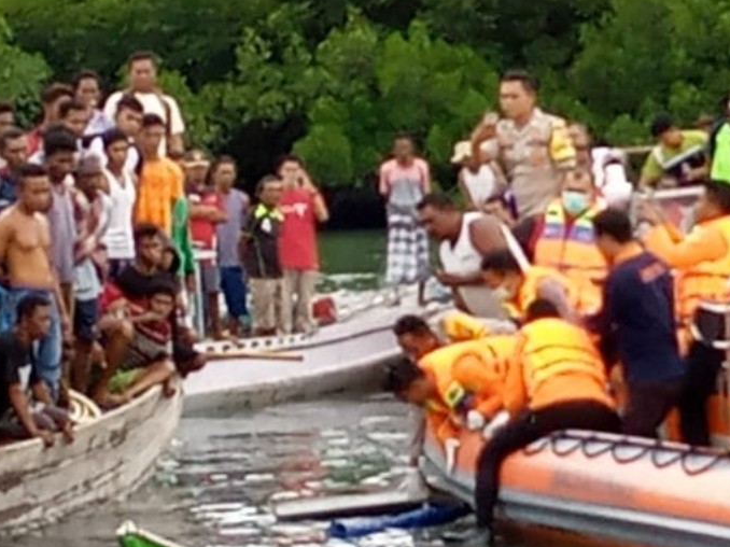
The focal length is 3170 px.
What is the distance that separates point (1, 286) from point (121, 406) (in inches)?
81.3

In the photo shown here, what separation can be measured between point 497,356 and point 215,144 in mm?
59150

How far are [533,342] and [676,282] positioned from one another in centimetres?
118

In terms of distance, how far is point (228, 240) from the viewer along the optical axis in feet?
93.8

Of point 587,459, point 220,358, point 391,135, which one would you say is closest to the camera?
point 587,459

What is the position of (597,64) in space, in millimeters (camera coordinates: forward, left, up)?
(76645, -5611, 5064)

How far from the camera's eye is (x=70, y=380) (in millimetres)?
21716

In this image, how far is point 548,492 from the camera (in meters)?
18.0

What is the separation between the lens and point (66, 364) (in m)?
20.9

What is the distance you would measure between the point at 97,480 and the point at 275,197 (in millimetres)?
9520

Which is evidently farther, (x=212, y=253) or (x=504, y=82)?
(x=212, y=253)

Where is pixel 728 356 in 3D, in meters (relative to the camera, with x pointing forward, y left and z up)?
(17.58, -2.02, -0.46)

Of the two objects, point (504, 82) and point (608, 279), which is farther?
point (504, 82)

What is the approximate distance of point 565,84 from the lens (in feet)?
255

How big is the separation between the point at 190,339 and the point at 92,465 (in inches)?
102

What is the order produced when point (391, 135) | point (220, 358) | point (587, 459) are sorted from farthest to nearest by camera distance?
point (391, 135)
point (220, 358)
point (587, 459)

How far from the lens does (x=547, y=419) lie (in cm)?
1825

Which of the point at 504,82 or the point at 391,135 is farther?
the point at 391,135

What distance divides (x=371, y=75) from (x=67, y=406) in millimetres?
57795

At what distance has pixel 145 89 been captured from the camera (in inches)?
973

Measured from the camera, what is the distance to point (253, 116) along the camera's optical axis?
7794 centimetres

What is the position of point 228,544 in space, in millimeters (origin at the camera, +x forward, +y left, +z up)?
(19009, 816, -1622)

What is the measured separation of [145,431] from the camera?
21.6 metres
